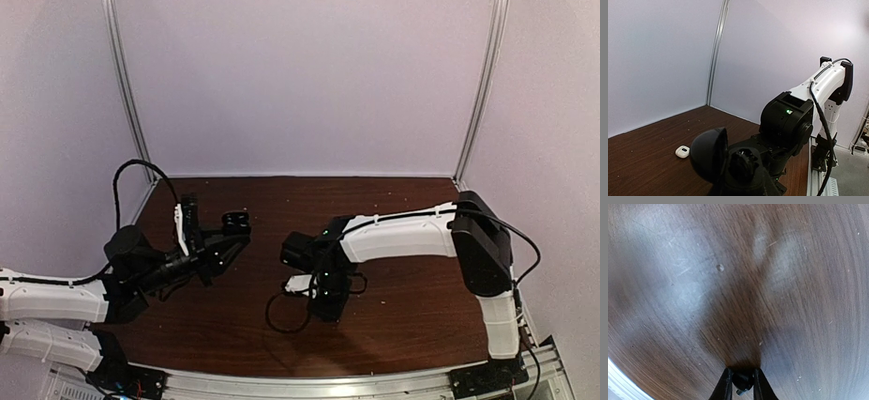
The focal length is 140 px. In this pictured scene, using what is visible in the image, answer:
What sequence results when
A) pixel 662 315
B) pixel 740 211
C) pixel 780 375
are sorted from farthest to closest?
1. pixel 780 375
2. pixel 662 315
3. pixel 740 211

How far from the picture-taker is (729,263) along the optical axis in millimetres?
62

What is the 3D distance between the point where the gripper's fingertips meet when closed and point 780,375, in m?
0.031

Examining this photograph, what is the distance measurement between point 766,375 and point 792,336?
4.1cm

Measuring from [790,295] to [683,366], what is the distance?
9.0 cm

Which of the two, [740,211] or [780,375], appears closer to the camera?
[740,211]

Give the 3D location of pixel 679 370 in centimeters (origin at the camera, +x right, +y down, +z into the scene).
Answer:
(-5.0, 5.6, 9.5)

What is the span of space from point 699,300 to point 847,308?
3.57 inches

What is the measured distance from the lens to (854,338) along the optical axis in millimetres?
83

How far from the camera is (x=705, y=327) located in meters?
0.076

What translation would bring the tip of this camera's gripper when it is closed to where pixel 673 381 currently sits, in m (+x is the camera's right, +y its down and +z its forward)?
(-0.064, 0.020, 0.011)

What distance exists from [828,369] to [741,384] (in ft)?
0.264

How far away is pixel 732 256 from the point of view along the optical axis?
0.198ft

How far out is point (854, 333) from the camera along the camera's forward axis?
8.1 cm

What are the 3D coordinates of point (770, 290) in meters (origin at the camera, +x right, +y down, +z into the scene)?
(0.015, -0.005, 0.067)

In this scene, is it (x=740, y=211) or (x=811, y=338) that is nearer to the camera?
(x=740, y=211)

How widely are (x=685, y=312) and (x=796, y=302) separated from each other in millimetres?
60

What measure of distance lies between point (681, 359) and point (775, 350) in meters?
0.067

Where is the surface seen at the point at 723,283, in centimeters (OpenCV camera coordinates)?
(-0.8, -0.8, 6.6)

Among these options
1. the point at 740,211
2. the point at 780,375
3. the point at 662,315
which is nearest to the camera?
the point at 740,211

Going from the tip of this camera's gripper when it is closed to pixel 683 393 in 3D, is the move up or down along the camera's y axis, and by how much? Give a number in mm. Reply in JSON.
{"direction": "down", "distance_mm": 41}

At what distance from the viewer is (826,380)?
10.6 centimetres

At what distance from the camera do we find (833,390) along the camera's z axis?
0.392ft

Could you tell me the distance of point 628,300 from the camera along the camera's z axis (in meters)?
0.069

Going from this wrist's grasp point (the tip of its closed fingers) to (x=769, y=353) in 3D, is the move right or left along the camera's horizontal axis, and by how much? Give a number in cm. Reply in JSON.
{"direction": "right", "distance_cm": 1.7}

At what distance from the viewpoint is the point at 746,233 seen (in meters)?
0.056
